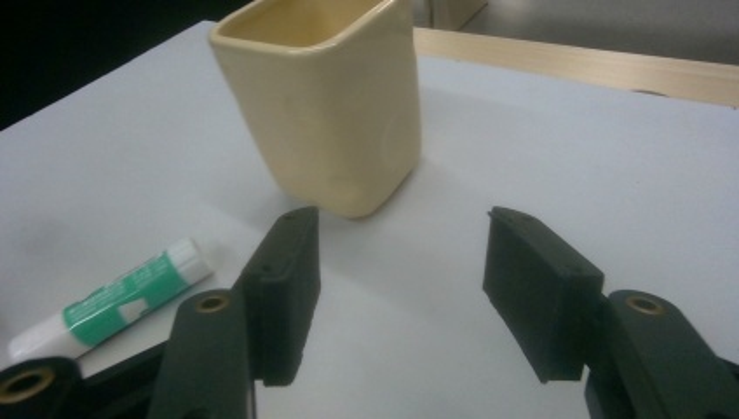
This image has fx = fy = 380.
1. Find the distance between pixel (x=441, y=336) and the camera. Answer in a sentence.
The camera is 181 mm from pixel (x=441, y=336).
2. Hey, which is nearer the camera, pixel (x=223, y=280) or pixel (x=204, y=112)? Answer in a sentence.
I'd say pixel (x=223, y=280).
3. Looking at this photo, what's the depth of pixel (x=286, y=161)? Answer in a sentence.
The depth is 223 mm.
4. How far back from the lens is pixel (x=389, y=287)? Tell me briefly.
Looks like 203 mm.
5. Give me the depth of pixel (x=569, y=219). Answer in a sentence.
I'd estimate 214 mm.
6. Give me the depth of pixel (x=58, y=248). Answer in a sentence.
It's about 265 mm away.
